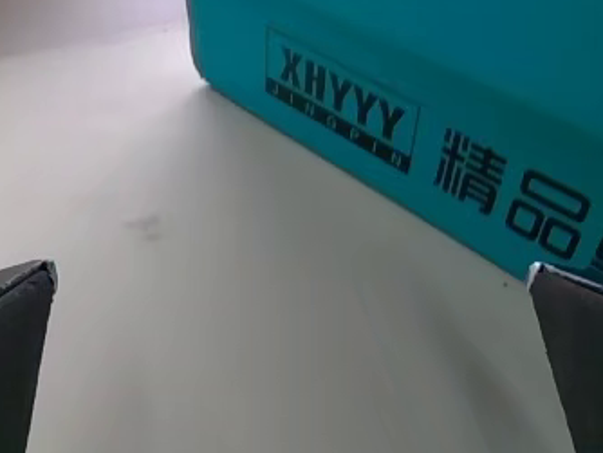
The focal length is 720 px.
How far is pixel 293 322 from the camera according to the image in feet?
0.581

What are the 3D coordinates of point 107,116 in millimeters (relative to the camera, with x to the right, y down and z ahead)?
(-67, -38, 242)

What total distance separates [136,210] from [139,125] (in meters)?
0.043

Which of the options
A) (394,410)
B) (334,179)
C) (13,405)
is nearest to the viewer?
(13,405)

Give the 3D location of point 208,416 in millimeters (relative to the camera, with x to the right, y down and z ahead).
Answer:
(-21, 42, 155)

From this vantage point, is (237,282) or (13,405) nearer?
(13,405)

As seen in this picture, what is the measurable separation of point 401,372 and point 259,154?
9.2 centimetres

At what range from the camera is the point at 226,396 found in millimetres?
159

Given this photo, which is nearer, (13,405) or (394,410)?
(13,405)

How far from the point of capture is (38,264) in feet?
0.318

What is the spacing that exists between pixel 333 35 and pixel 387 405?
0.306ft

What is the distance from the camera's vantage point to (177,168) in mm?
223

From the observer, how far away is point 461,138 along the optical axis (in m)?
0.173

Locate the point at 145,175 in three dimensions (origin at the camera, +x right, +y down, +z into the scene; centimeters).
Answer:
(-4.9, -1.6, 22.0)

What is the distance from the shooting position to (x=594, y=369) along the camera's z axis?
8.9cm

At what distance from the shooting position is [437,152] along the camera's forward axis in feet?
0.593

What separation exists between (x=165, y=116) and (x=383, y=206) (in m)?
0.084

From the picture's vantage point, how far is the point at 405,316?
179 millimetres

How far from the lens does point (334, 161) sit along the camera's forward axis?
215 millimetres

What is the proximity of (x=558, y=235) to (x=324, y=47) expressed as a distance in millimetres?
76

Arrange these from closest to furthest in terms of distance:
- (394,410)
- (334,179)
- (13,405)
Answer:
(13,405)
(394,410)
(334,179)

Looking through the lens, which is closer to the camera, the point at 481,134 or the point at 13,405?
the point at 13,405

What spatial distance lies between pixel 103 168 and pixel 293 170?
6.0 centimetres
